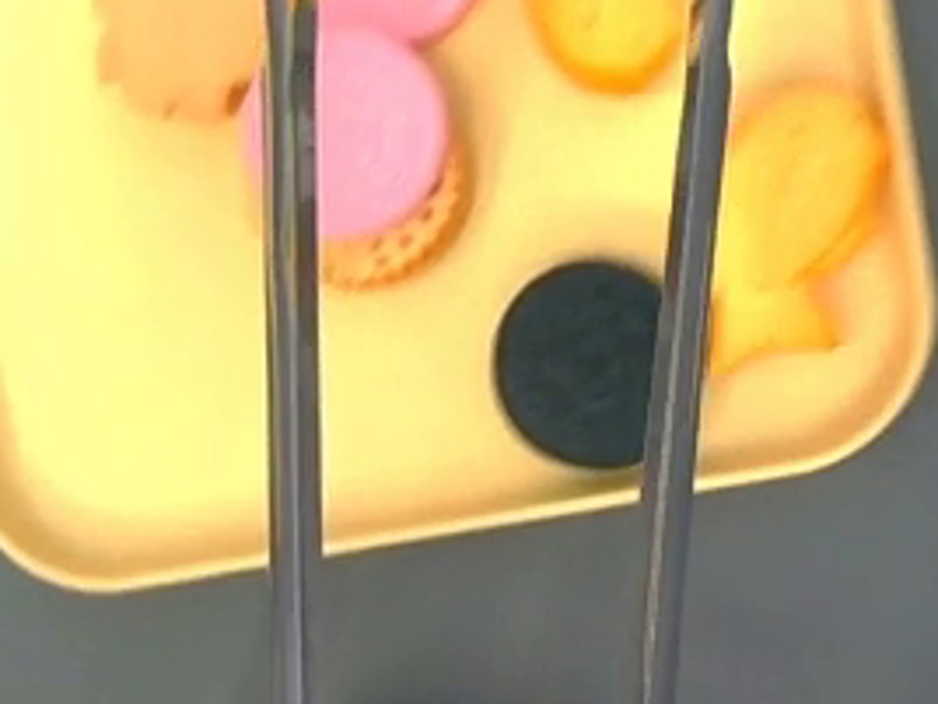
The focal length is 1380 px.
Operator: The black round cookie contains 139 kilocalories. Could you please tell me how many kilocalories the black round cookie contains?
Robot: 139 kilocalories
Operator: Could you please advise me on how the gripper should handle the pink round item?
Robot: Grip it gently by its sides, as squeezing too hard could crack or crush it.
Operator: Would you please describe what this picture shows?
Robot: Two slim gripper fingers reach over a yellow tray holding a dark round cookie, pink round pieces and several orange and tan snack-like items.
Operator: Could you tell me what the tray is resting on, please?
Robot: The tray is resting on a plain grey surface.
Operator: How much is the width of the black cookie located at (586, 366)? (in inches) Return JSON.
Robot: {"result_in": 1.4}
